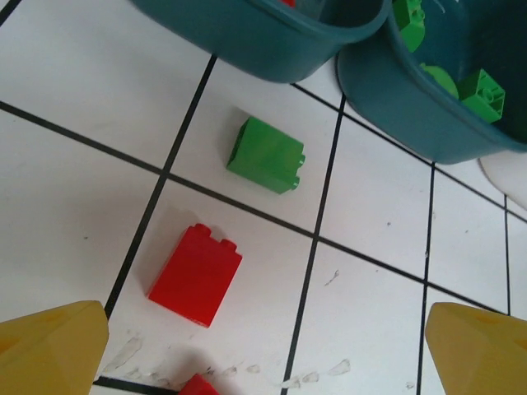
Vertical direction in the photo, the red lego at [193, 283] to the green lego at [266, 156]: up.
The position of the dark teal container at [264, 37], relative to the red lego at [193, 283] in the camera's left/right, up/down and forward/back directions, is 3.4 centimeters right, 12.4 centimeters up and 1.7 centimeters forward.
